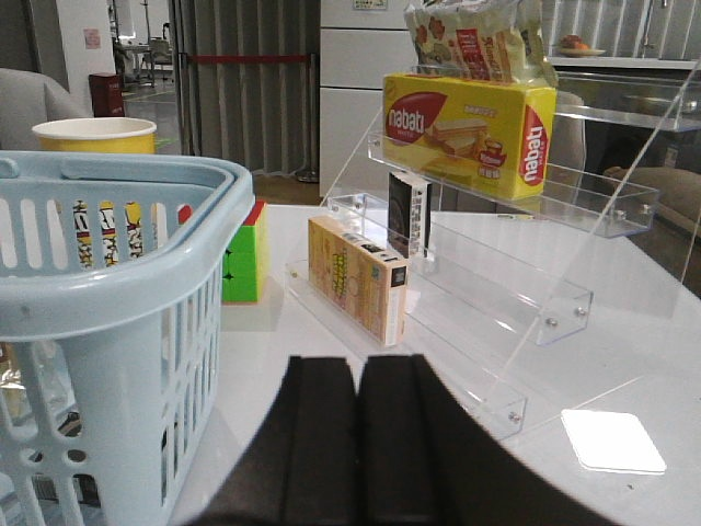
How far back from the lens is the basket at (111, 297)? Give it in cm. Answer in a sentence.
The z-distance from the camera to the basket at (111, 297) is 20.1 cm.
i need the depth for the surface at (106, 363)
Give it in cm. Answer in a sentence.
The distance between the lens and the surface at (106, 363) is 22.0 cm.
hey which is further back, the surface at (308, 382) or the surface at (540, 48)
Answer in a sentence.
Of the pair the surface at (308, 382) and the surface at (540, 48), the one farther out is the surface at (540, 48).
How far into the scene is the yellow Nabati box at (471, 125), counting from the camera? Give it in cm. Answer in a sentence.
The depth at the yellow Nabati box at (471, 125) is 47.7 cm.
